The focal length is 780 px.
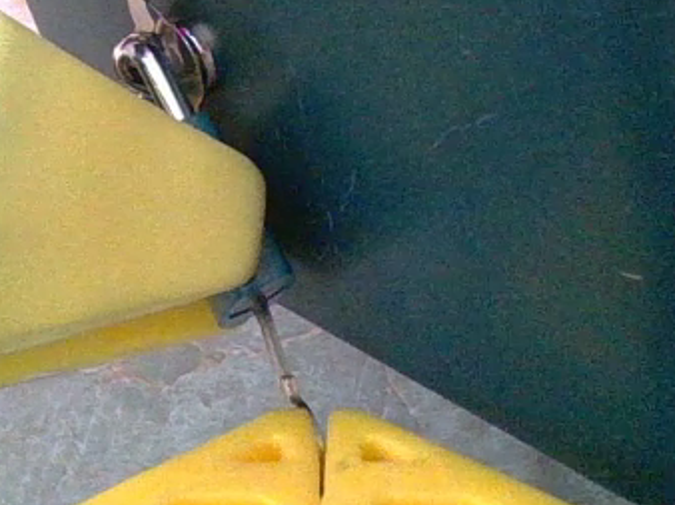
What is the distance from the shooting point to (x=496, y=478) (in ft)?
0.26

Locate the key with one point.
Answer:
[278, 358]

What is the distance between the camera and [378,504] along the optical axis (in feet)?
0.24

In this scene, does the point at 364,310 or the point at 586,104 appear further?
the point at 364,310

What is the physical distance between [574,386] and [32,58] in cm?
6.4

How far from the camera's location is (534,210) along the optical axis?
0.07m

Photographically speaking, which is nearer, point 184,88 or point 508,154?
point 508,154

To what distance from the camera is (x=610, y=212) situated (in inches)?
2.59

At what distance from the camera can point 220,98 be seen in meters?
0.11

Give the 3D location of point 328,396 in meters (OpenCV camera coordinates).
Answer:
(-0.003, 0.039, 0.224)

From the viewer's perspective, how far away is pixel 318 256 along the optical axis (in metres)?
0.11

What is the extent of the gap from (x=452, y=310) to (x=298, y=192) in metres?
0.03

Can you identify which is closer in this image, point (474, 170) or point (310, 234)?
point (474, 170)

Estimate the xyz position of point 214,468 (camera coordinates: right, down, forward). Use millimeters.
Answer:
(-12, 21, 80)

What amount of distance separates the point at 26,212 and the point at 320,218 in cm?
3.8

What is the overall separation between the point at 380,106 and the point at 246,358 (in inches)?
7.39

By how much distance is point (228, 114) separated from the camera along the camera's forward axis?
0.11 meters

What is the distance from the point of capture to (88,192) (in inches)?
3.23
